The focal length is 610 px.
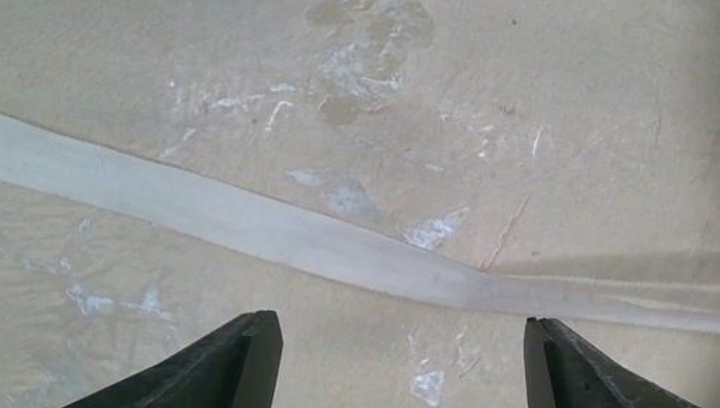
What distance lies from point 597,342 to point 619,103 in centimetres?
10.6

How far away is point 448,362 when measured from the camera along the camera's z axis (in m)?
0.266

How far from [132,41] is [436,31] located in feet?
0.382

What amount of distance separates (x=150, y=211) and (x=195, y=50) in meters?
0.066

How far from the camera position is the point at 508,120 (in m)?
0.246

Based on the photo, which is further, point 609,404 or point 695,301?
point 695,301

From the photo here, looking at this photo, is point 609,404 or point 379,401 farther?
point 379,401

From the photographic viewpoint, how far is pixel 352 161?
251 mm

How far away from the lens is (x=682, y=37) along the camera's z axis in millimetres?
238

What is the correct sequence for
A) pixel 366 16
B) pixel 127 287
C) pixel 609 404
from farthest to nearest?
pixel 127 287 > pixel 366 16 > pixel 609 404

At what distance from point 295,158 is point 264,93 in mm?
28

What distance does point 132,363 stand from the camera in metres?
0.268

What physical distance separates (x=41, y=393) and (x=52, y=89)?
127 mm

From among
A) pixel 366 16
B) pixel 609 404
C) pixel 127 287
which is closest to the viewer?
pixel 609 404

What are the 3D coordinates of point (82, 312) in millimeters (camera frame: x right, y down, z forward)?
(-114, 45, 264)

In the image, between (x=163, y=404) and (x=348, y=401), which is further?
(x=348, y=401)

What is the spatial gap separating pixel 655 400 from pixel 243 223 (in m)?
0.194

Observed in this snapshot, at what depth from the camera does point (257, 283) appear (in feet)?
0.855

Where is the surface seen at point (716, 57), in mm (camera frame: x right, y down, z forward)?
(148, -61, 239)

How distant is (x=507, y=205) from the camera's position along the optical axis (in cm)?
25.3

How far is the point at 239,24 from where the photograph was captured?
242 millimetres

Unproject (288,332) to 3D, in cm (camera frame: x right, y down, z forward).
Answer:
(-3.0, 5.5, 26.4)

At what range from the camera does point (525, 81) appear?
24.3cm
